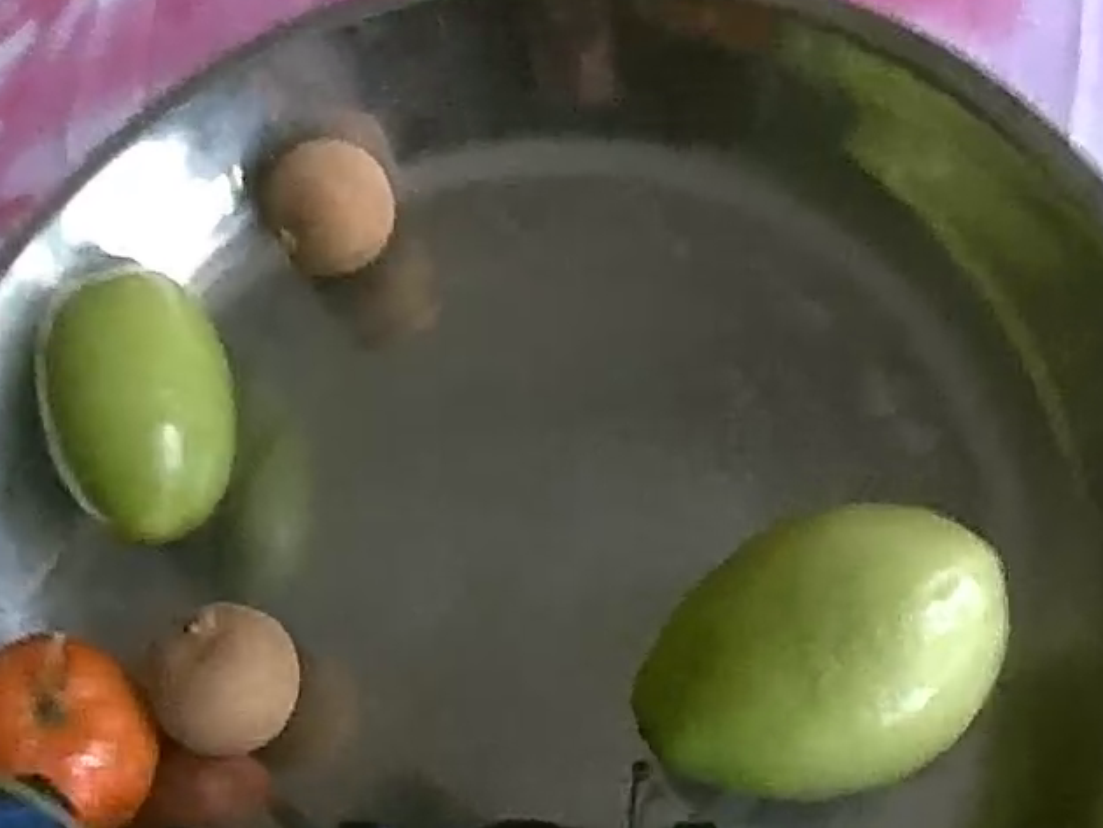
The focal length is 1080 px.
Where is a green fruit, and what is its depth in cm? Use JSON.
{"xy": [837, 652], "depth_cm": 13.5}
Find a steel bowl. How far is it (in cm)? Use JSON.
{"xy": [730, 256], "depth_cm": 19.7}
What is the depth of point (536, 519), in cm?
18.9
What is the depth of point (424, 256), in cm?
21.1
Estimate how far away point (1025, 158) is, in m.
0.157
